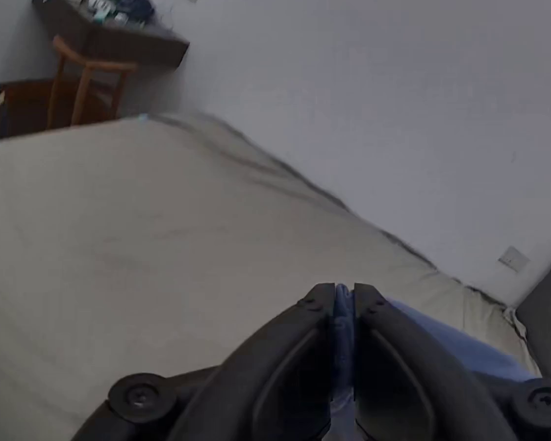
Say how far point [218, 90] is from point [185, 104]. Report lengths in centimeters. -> 22.3 centimeters
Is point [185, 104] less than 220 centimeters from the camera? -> yes
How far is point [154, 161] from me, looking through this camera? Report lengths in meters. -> 0.814 meters
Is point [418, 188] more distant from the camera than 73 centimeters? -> yes
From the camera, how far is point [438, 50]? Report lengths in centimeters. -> 82.5 centimeters
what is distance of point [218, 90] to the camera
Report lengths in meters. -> 1.250 meters
